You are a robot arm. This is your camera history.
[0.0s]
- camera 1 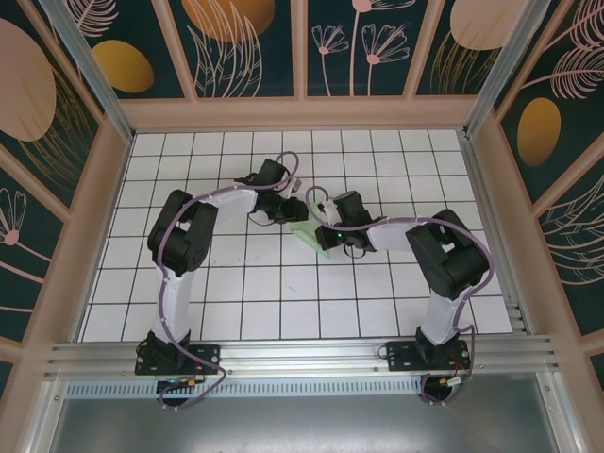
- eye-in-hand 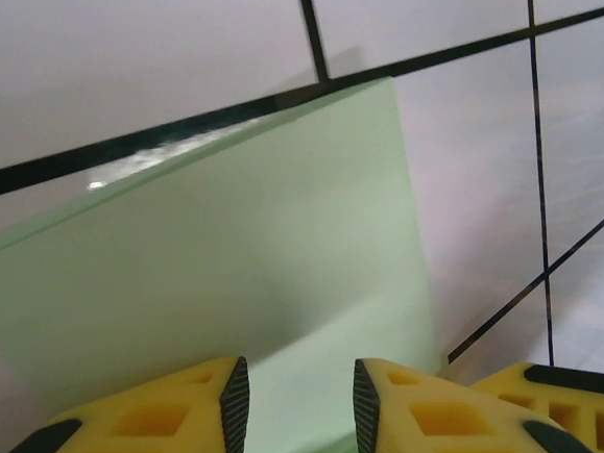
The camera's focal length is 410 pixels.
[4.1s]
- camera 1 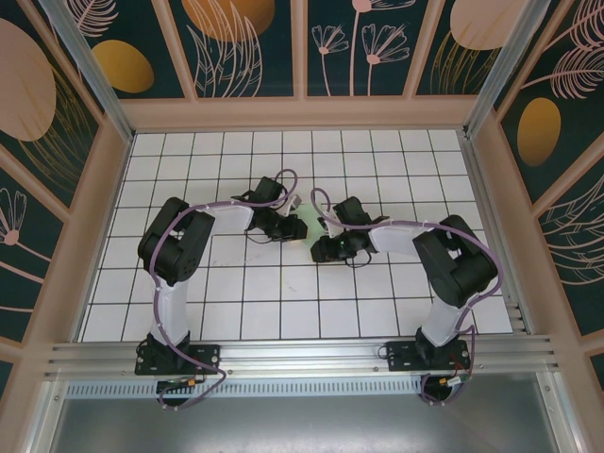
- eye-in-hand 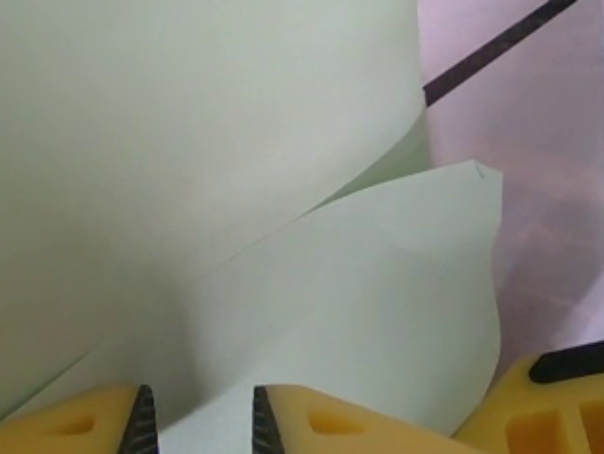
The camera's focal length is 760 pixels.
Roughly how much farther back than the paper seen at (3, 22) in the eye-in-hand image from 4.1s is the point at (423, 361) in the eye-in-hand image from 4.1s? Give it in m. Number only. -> 0.077
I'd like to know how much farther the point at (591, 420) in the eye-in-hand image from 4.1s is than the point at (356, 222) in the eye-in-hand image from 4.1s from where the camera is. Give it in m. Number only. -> 0.026
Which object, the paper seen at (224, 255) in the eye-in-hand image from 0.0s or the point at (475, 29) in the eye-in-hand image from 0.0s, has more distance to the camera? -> point at (475, 29) in the eye-in-hand image from 0.0s
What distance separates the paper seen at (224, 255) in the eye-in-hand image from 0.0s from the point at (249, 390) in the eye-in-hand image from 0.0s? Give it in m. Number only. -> 0.034
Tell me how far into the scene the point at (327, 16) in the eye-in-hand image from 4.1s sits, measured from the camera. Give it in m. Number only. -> 0.105
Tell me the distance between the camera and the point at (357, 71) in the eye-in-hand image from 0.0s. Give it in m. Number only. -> 0.106
